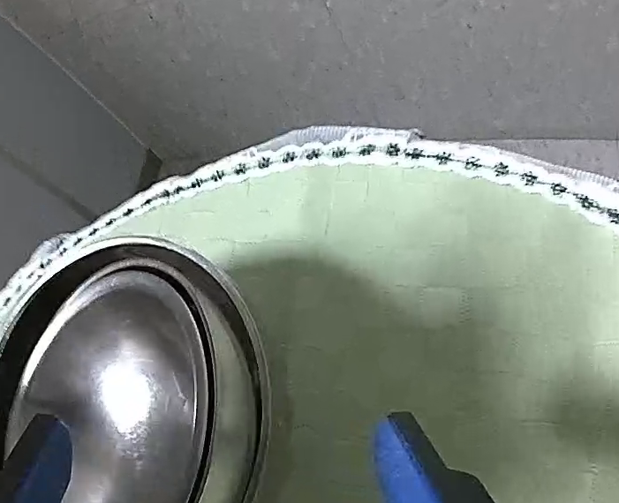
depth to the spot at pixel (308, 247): 24.4 cm.
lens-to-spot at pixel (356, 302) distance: 22.6 cm.
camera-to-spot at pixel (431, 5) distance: 95.4 cm.
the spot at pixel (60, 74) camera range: 123.6 cm.
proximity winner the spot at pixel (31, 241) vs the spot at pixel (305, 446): The spot at pixel (305, 446).
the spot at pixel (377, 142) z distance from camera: 25.0 cm.
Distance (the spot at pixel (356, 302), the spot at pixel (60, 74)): 129.5 cm.
